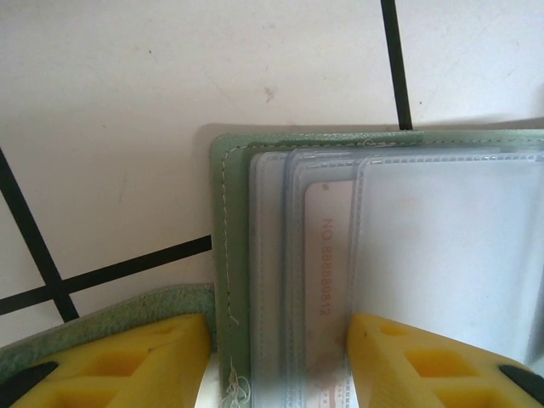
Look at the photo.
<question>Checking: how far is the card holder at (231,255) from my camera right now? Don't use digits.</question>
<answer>Nine centimetres.</answer>
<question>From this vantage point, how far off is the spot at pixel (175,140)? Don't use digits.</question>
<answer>Eight centimetres.</answer>
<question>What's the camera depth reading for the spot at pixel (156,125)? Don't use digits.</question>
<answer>Eight centimetres.</answer>
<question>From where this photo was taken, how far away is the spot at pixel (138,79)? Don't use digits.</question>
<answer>Eight centimetres.</answer>
